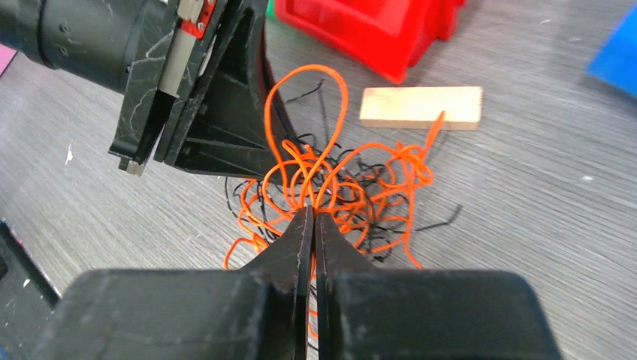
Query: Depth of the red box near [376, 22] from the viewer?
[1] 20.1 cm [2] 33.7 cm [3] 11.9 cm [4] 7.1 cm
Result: [1]
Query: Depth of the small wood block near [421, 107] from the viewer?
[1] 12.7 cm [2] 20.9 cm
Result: [2]
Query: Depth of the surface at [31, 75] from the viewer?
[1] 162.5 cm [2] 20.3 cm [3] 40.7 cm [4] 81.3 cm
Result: [3]
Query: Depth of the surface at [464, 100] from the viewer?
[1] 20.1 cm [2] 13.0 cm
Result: [1]
